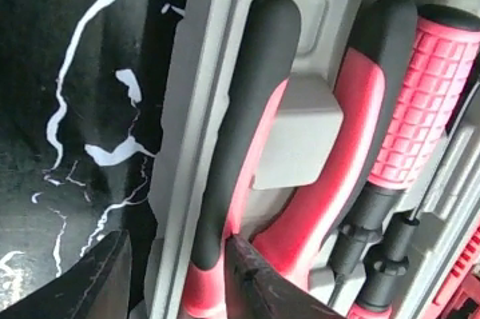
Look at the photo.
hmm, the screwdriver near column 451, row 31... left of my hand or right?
right
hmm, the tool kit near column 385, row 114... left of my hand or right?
right
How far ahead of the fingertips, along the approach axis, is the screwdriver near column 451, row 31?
roughly 4.0cm
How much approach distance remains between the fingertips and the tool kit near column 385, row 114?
roughly 2.7cm
